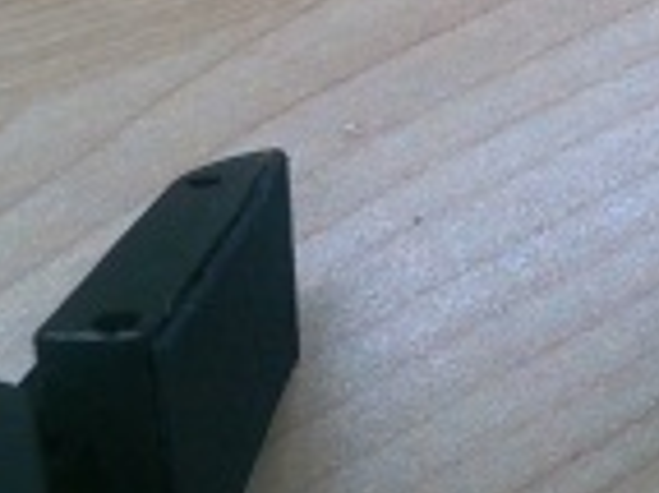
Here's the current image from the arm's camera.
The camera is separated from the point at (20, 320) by 11.5 centimeters.
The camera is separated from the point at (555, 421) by 10.4 centimeters.
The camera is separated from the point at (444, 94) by 12.3 centimeters.
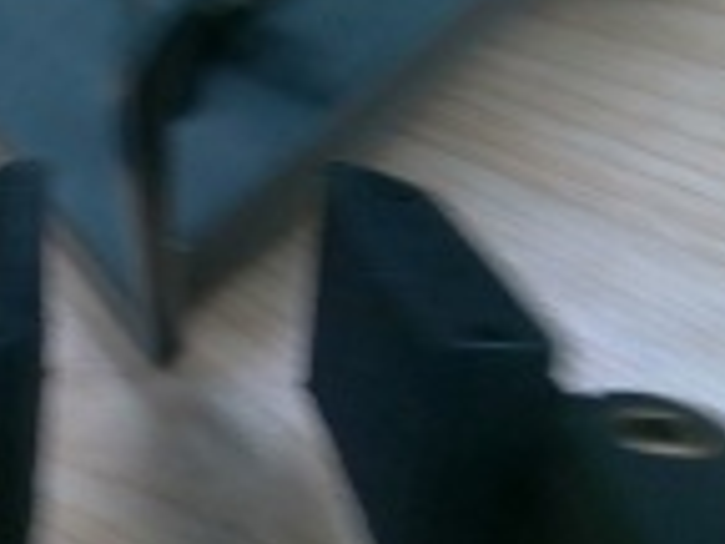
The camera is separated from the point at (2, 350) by 7.1 centimeters.
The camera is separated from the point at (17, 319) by 7.4 centimeters.
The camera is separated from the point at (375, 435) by 8.9 centimeters.
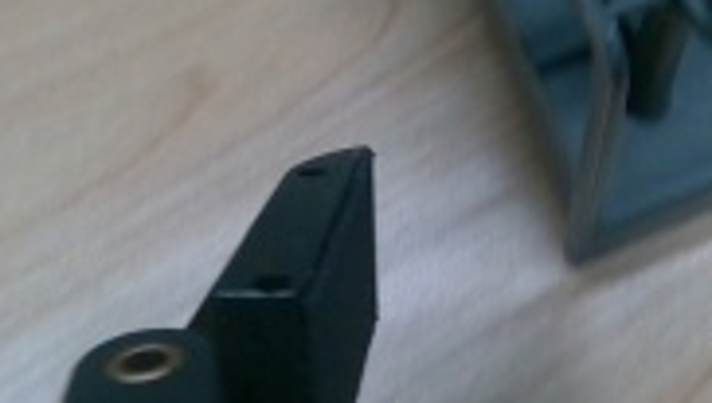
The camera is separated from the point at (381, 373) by 14.2 centimeters.
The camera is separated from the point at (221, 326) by 7.5 centimeters.
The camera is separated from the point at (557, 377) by 13.9 centimeters.
